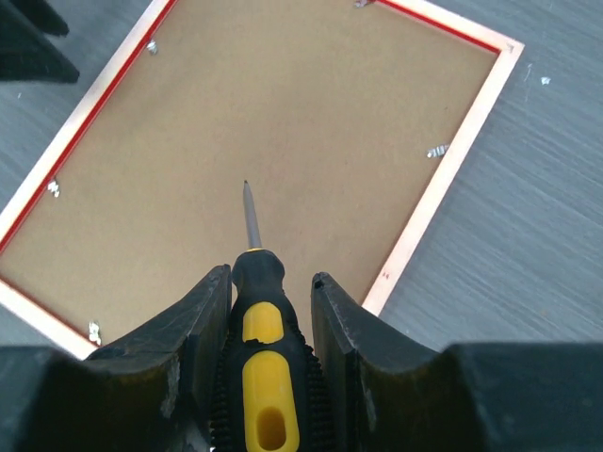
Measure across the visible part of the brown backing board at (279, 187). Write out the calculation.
Real size ≈ 30.2 cm
Edge pixels: (123, 78), (384, 260)
Size in pixels = √((384 - 123)² + (260 - 78)²) = 318 px
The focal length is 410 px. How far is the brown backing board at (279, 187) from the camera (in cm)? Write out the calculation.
Depth = focal length × real size / size in pixels = 410 × 30.2 / 318 = 38.9 cm
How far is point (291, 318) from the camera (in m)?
0.123
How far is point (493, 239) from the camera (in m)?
0.348
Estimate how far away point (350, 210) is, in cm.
35.4
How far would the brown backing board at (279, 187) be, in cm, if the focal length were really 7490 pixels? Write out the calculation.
Depth = focal length × real size / size in pixels = 7490 × 30.2 / 318 = 711.3 cm
